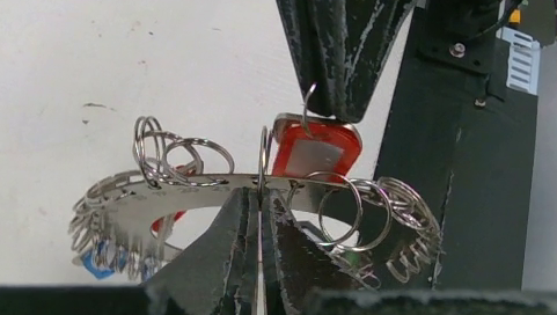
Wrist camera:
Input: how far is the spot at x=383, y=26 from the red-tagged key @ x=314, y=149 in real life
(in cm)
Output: Roughly 3.8 centimeters
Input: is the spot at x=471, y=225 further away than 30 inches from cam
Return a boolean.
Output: False
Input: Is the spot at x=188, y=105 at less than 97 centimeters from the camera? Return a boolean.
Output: True
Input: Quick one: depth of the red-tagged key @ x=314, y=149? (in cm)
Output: Roughly 13.9 centimeters
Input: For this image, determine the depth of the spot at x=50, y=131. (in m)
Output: Roughly 0.389 meters
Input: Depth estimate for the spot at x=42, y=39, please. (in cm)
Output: Roughly 42.0 centimeters
